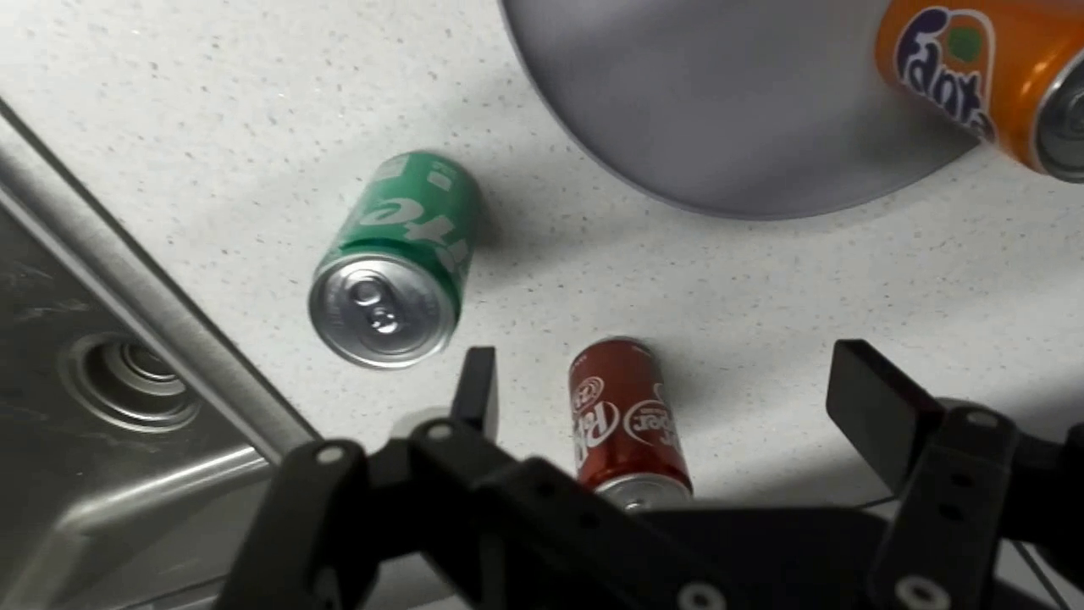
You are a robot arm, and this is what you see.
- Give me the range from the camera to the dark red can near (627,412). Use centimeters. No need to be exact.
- Close to 32 cm.
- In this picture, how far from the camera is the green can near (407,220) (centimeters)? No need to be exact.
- Around 24 cm.
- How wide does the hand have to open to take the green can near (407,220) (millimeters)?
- Something like 52 mm.
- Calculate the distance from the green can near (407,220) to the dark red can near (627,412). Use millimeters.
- It's about 151 mm.
